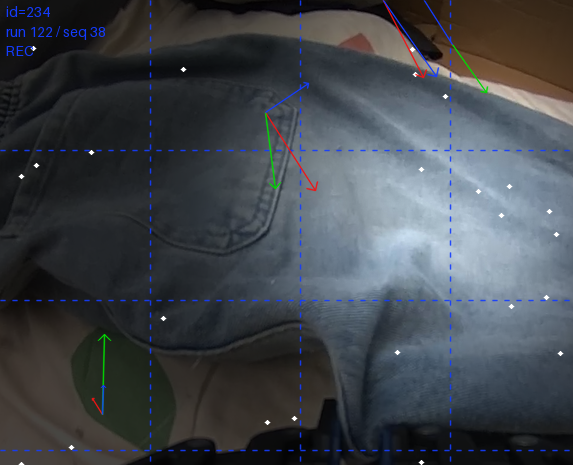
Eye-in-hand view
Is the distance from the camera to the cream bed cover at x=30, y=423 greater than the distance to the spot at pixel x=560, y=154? No.
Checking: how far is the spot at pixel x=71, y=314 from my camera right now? 22.7 centimetres.
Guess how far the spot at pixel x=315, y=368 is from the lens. 19.5 centimetres.
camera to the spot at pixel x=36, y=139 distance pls 23.3 centimetres.
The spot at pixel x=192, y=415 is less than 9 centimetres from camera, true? No.
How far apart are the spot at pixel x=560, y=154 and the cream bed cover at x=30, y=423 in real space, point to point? 37.3 centimetres.
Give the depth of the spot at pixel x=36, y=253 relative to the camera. 20.5 centimetres.
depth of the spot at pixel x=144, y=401 19.2 centimetres.
